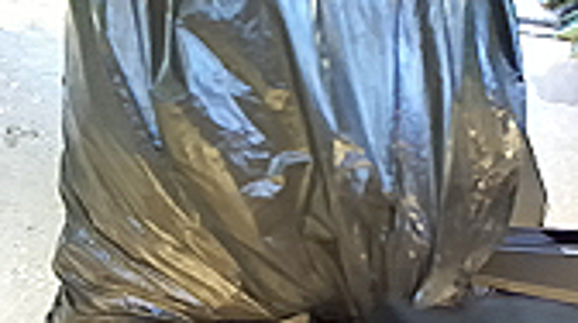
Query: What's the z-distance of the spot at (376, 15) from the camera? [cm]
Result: It's roughly 12.9 cm from the lens.
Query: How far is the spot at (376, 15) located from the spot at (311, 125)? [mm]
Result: I get 53 mm.
